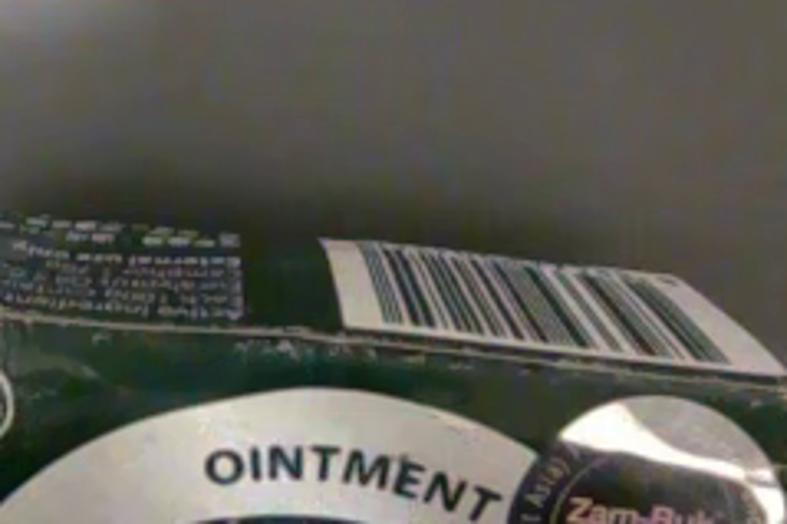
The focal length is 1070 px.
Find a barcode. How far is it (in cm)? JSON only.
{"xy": [429, 291], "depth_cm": 7.7}
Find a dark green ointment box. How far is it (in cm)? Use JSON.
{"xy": [321, 502], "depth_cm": 6.8}
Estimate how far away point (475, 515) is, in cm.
6.8
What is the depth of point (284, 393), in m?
0.066
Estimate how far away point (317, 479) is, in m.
0.067
